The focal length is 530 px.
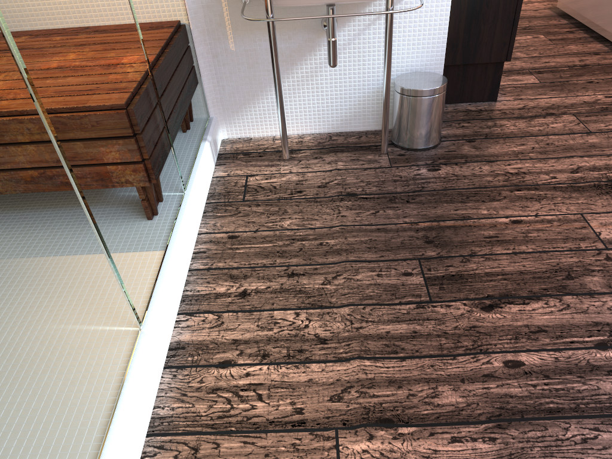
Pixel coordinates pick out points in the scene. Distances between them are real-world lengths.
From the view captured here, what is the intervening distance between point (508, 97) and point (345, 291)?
170cm

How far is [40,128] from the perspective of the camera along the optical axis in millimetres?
924

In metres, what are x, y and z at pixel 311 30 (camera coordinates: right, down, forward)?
(0.02, -0.92, 2.21)

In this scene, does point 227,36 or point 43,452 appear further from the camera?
point 227,36

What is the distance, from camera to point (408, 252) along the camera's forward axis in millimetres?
1749

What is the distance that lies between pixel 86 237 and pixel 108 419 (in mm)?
392

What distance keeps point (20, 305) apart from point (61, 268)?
145mm

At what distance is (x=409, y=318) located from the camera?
4.97 feet

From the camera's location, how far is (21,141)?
2.82ft

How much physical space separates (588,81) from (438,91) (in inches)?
47.5

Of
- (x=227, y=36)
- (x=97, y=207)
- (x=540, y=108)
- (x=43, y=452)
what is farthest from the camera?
(x=540, y=108)

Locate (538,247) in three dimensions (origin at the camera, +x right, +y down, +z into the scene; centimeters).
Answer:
(76, -1, 173)

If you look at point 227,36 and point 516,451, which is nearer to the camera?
point 516,451

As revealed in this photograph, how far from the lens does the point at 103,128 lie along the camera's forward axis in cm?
119

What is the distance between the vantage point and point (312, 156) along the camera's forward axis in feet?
7.64

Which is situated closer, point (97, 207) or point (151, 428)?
point (97, 207)

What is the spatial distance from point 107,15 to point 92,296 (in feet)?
2.27

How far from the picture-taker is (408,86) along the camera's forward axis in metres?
2.15

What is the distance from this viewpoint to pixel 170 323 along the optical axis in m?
1.51

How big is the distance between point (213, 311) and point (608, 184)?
154cm

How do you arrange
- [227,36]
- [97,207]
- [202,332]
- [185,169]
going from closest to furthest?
[97,207]
[202,332]
[185,169]
[227,36]

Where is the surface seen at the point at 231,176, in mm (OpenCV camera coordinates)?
(-314, -315, 2233)

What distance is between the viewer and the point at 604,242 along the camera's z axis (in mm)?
1726
